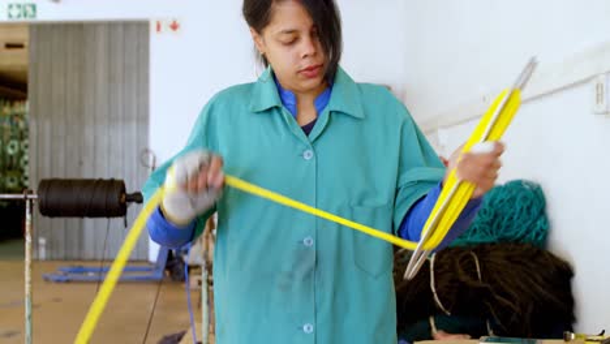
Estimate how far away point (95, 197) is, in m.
1.828
